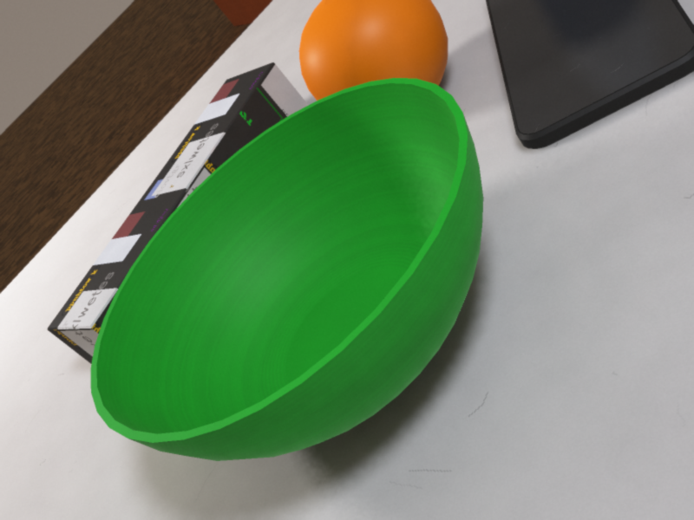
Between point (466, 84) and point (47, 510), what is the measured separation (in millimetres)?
284

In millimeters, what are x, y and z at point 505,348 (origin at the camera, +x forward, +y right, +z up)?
(271, 53, -30)

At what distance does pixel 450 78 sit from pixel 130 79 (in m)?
3.405

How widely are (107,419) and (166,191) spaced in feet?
0.635

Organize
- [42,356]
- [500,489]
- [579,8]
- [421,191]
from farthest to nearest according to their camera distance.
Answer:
1. [42,356]
2. [579,8]
3. [421,191]
4. [500,489]

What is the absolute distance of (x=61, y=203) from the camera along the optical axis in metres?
2.970

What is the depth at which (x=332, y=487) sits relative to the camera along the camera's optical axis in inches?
10.84

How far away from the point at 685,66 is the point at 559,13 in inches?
3.60

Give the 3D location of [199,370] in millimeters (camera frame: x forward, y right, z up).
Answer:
(331, -60, -45)

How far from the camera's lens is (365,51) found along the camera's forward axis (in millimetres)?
375

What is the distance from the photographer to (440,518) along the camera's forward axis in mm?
241

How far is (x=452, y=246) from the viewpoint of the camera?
0.777ft

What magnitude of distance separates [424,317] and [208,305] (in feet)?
0.468

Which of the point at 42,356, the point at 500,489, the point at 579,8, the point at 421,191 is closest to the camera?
the point at 500,489

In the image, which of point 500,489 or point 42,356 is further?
point 42,356

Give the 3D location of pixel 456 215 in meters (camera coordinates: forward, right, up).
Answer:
(0.237, 0.032, 0.013)

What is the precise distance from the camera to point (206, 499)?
1.020ft

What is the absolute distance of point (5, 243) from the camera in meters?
3.054

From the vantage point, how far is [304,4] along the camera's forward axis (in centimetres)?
65.0

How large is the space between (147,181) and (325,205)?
0.272 m

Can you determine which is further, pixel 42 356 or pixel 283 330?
pixel 42 356

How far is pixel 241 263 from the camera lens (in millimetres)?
361
